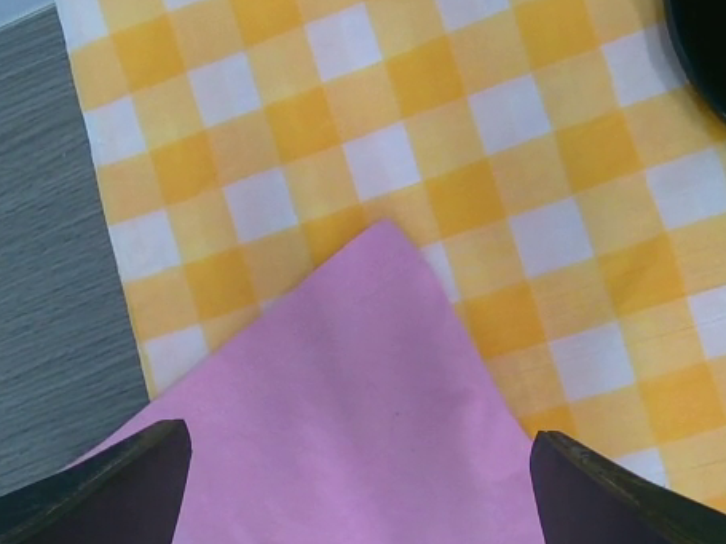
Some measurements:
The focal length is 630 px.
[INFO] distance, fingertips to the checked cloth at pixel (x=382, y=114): 6.0 inches
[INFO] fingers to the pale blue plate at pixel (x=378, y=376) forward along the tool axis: pale blue plate not found
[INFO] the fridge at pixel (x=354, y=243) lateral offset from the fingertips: not in frame
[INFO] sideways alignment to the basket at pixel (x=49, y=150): no basket in this image
